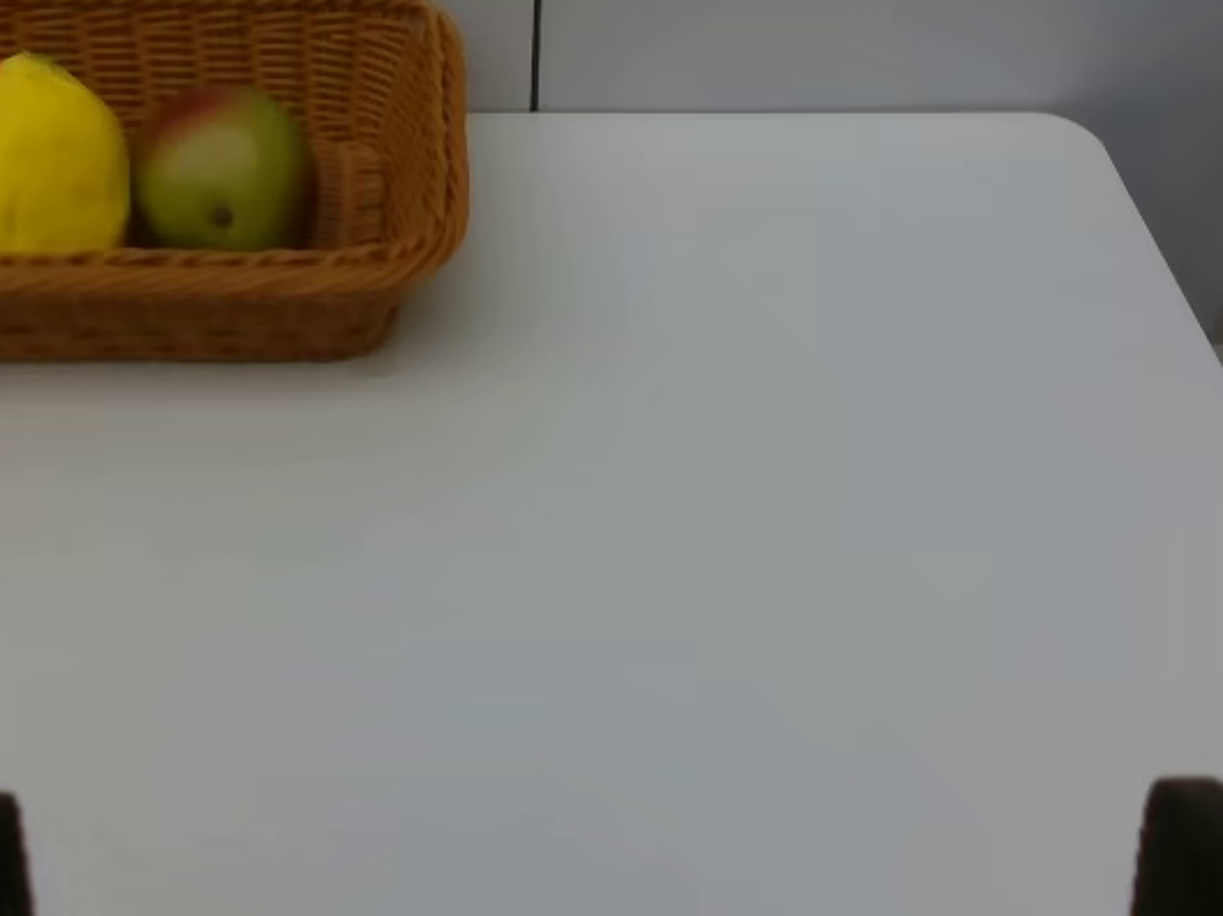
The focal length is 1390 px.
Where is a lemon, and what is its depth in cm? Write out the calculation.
Position in the image: (35, 179)
Edge pixels: (39, 58), (39, 250)
Span in pixels = 250 − 58 = 192 px
Actual span ≈ 7.4 cm
Depth = focal length × actual span ÷ span in pixels = 1390 × 7.4 ÷ 192 = 53.6 cm
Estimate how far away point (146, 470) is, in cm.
51.1
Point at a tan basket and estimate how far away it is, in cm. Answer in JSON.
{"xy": [366, 63], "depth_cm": 63.4}
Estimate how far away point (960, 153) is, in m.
0.670
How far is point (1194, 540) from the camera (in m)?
0.507
